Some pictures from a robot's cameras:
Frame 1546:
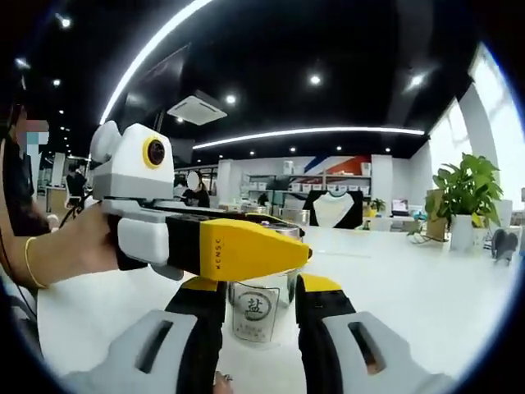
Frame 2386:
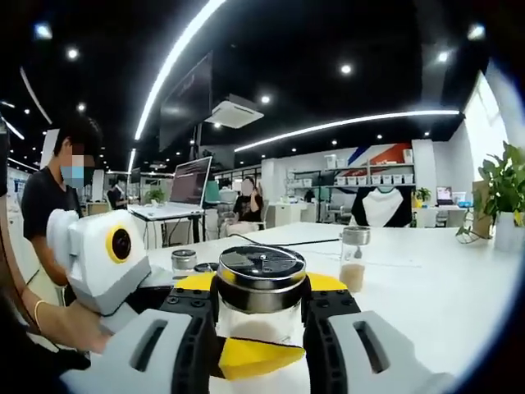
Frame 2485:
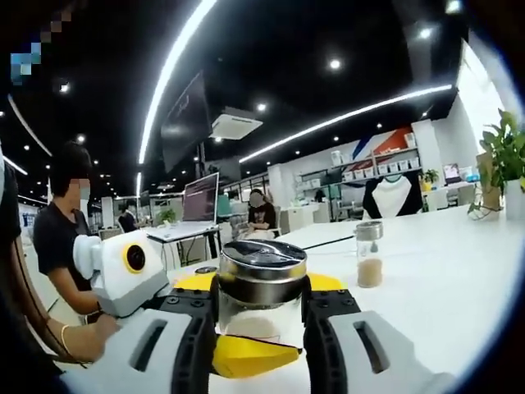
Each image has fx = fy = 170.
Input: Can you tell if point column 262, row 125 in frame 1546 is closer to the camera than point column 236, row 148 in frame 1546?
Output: yes
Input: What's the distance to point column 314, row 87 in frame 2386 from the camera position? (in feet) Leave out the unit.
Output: 8.7
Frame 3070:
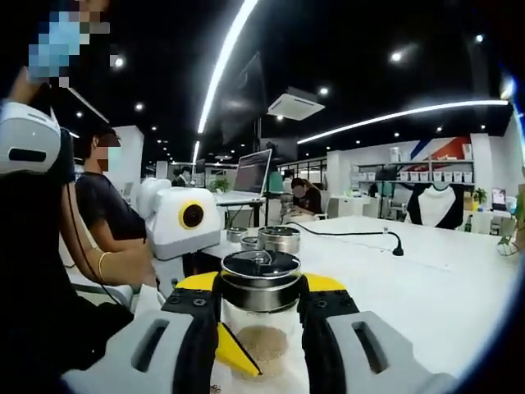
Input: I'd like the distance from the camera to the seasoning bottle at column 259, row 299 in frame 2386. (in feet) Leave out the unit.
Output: 0.3
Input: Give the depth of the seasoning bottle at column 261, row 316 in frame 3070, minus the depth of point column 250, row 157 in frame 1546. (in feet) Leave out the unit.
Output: -19.1
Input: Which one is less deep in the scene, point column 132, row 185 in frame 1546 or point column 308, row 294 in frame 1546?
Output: point column 308, row 294 in frame 1546
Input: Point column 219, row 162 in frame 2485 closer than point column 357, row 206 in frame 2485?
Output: yes
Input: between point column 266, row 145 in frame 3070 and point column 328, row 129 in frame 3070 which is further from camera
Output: point column 328, row 129 in frame 3070
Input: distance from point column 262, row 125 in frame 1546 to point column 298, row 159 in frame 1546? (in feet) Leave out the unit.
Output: 6.3
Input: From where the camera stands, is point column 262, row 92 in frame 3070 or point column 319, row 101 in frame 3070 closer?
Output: point column 262, row 92 in frame 3070
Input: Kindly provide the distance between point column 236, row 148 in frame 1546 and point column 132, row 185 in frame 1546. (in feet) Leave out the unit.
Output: 19.2
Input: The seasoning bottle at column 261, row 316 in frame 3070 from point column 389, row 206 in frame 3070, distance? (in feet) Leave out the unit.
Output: 16.0
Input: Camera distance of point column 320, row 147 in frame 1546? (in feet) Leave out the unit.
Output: 17.3
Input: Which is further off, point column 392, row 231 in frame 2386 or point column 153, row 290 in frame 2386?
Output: point column 392, row 231 in frame 2386
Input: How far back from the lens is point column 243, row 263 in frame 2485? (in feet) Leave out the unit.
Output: 0.3
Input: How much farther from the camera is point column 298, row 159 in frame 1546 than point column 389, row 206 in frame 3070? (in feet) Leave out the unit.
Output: 6.5
